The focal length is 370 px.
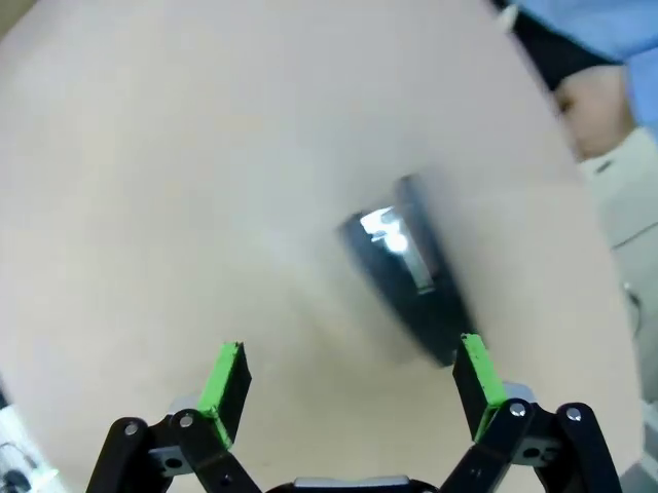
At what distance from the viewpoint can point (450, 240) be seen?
24.3 centimetres

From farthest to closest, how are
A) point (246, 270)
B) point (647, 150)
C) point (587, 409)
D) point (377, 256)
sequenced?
point (647, 150) → point (246, 270) → point (377, 256) → point (587, 409)

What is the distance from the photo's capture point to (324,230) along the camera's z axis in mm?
249

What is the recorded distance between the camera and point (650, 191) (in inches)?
41.79

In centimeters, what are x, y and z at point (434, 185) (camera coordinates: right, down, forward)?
(7.0, -4.5, 24.1)

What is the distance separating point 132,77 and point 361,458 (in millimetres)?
352

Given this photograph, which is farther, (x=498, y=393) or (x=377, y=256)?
(x=377, y=256)

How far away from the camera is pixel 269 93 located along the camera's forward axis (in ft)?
0.800

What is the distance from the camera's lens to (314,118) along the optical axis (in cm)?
24.3

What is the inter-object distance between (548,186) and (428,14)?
0.152 meters

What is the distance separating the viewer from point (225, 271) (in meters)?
0.256

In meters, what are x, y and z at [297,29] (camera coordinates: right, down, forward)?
(-0.023, -0.163, 0.238)

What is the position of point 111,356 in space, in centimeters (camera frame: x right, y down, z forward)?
(-18.1, 8.6, 26.8)

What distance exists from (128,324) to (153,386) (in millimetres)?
55

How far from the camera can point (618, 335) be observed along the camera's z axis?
0.781 feet

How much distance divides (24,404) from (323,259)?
1.189 ft

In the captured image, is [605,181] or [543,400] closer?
[543,400]

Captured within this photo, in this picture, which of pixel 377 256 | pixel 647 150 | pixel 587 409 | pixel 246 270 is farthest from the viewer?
pixel 647 150

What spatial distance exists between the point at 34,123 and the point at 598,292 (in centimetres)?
51.0

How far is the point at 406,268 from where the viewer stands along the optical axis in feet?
0.733

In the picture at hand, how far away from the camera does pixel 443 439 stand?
0.254 metres

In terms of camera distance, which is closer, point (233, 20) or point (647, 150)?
point (233, 20)

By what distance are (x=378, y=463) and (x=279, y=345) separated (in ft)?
0.404
